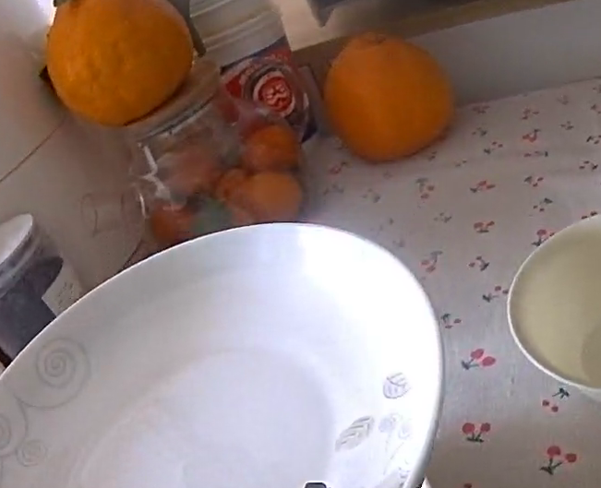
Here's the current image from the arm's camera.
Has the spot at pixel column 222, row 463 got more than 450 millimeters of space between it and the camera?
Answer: no
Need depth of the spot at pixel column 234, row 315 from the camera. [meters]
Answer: The depth is 0.218 meters.
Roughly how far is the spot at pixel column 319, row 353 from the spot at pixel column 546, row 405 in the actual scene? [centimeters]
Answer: My estimate is 15.9 centimeters.
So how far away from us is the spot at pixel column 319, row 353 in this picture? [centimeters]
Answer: Looks like 19.4 centimeters.
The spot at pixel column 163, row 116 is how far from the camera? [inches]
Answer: I'd estimate 17.8 inches.
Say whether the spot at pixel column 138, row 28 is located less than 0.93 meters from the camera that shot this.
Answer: yes
